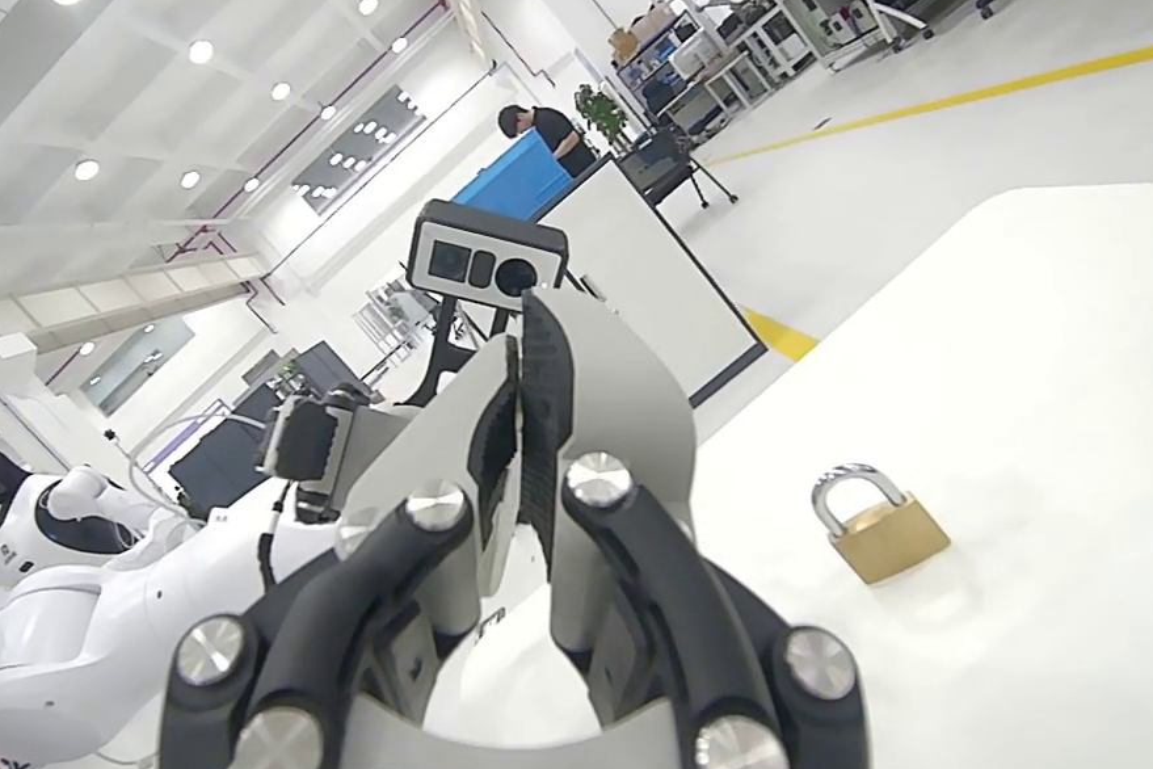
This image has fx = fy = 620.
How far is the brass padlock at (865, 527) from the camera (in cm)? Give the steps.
True size ≈ 4.1 cm
Opposite edges: (838, 551), (905, 494)
Size in pixels = √((905 − 838)² + (551 − 494)²) = 88 px
Distance = focal length × true size / size in pixels = 620 × 4.1 / 88 = 28.9 cm
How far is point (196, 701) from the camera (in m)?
0.066
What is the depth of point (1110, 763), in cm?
17.5
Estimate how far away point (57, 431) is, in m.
4.846
